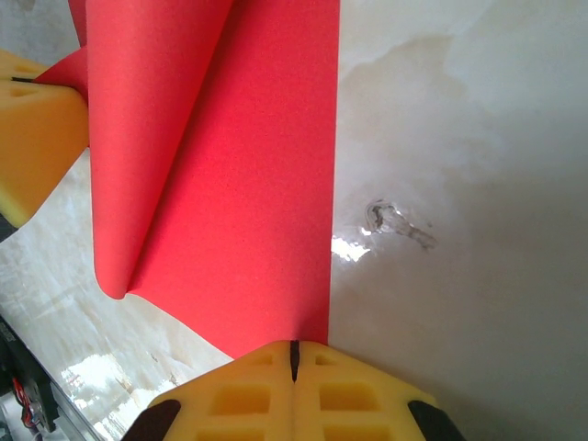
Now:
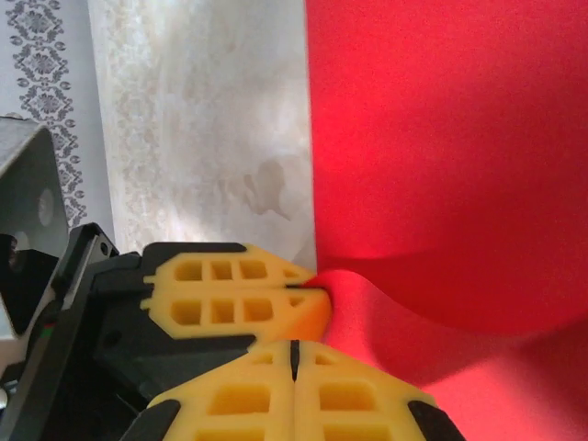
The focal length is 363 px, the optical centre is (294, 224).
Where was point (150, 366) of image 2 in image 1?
moved
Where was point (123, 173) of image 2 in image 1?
out of view
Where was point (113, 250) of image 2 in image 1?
out of view
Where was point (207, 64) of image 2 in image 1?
out of view
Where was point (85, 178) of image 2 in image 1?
out of view
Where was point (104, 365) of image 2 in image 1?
out of view
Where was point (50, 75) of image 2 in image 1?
out of view
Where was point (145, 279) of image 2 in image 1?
out of view
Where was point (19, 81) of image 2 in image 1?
out of view
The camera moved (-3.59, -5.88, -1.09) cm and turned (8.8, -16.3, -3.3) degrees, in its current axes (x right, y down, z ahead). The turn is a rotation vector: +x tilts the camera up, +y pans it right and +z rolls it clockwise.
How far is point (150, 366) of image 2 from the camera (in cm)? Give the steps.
Same point in image 1: it moved, so can't triangulate
Estimated depth ~ 10.7 cm
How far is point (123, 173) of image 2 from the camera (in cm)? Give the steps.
Same point in image 1: out of view, so can't triangulate
Estimated depth ~ 47.6 cm
